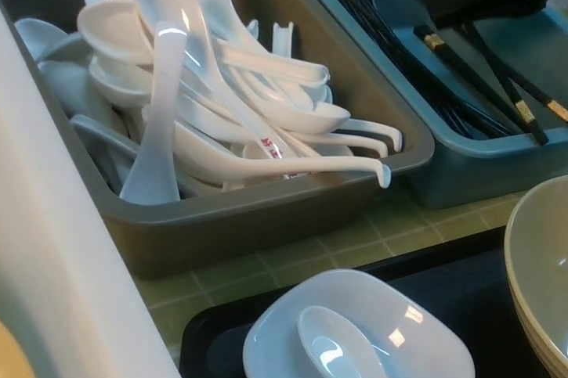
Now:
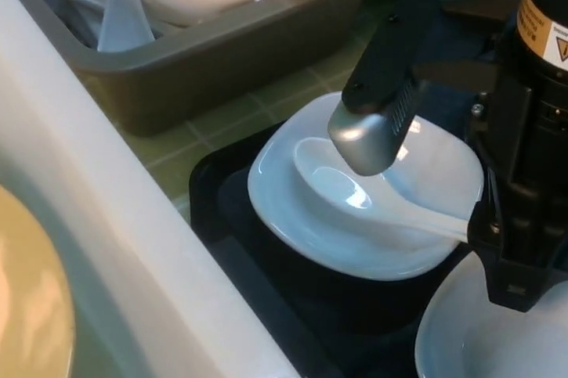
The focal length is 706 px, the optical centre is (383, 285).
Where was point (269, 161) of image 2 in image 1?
[270, 325]
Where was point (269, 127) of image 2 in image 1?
[272, 291]
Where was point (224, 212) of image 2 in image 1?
[213, 371]
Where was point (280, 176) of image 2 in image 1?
[279, 341]
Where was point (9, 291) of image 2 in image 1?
out of view
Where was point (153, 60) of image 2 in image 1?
[179, 217]
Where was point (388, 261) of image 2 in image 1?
out of view
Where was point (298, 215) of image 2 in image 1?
out of view
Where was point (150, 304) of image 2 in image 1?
out of view
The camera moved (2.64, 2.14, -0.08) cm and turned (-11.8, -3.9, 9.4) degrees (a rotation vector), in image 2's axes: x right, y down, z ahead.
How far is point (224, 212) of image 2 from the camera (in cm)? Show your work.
Same point in image 1: (213, 371)
Lens distortion: small
Corrected for the turn = (213, 371) rotated by (11.8, 3.9, -9.4) degrees = (268, 248)
Shift in x = 268 - 224 = 44 px
Pixels from centre = 268 - 383 = -115 px
Depth = (focal length * move right - pixels from centre * move ahead) / shift = (706 * 2.64 - (-115) * (-0.08)) / 44 = (1863.84 - 9.2) / 44 = 1854.64 / 44 = 42.2 cm
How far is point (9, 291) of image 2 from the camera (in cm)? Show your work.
Same point in image 1: out of view, so can't triangulate
Depth ~ 31.1 cm
